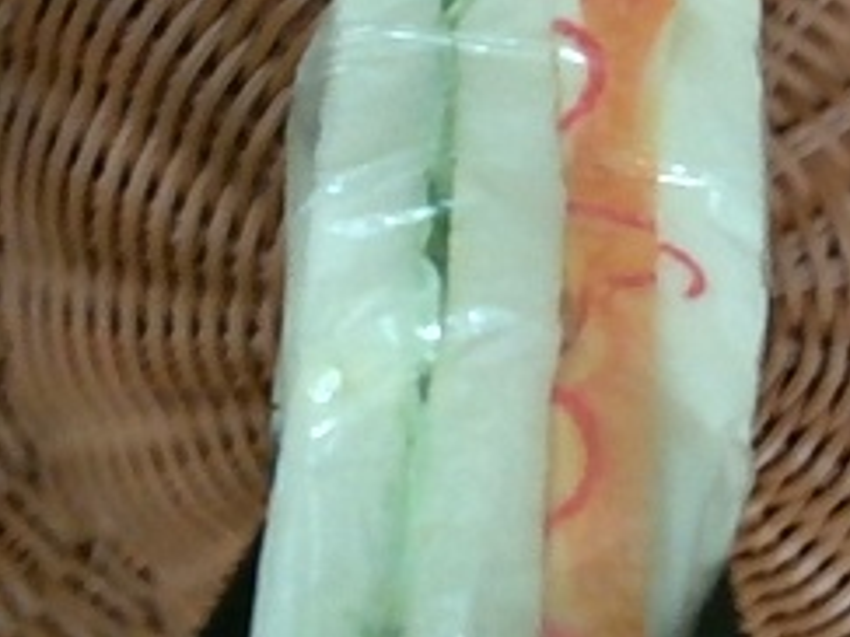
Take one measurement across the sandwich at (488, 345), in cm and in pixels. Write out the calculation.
True size: about 4.9 cm
Endpoints: (280, 329), (762, 366)
Apparent size = sqrt((762 - 280)^2 + (366 - 329)^2) = 483 px
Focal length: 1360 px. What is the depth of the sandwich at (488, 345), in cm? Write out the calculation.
Distance from the camera = focal length * true size / apparent size = 1360 * 4.9 / 483 = 13.8 cm
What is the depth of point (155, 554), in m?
0.245
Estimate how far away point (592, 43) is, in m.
0.153
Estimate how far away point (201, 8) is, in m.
0.215
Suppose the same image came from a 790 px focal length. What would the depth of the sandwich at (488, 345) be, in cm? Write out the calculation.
Distance from the camera = focal length * true size / apparent size = 790 * 4.9 / 483 = 8.0 cm
